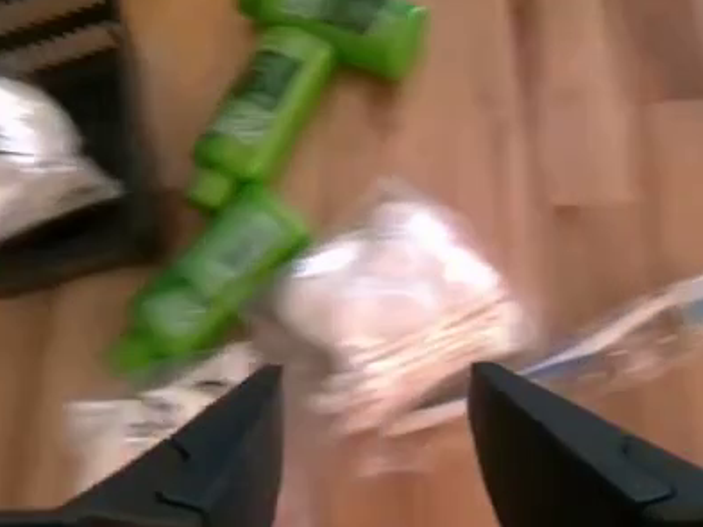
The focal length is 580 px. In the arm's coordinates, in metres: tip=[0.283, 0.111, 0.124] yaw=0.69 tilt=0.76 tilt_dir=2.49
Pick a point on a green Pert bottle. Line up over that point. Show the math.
Green Pert bottle: at (242, 147)
Spot straight below the gripper: (428, 447)
Error right in the picture ≈ -0.072 m
Error up in the picture ≈ 0.127 m
Picture right, in the arm's axes = (cos(yaw), sin(yaw)) = (cos(0.69), sin(0.69)) = (0.771, 0.637)
Picture up, in the arm's axes = (-sin(yaw), cos(yaw)) = (-0.637, 0.771)
Move = error right × picture right + error up × picture up = -0.072 × (0.771, 0.637) + 0.127 × (-0.637, 0.771) = (-0.136, 0.052) m
Target = tip + move = (0.283, 0.111) + (-0.136, 0.052) = (0.147, 0.163) m
Length of the move = √((-0.136)² + 0.052²) = 0.146 m
Lined up before moving (within 0.02 m)? 0.146 ≥ 0.02, so no
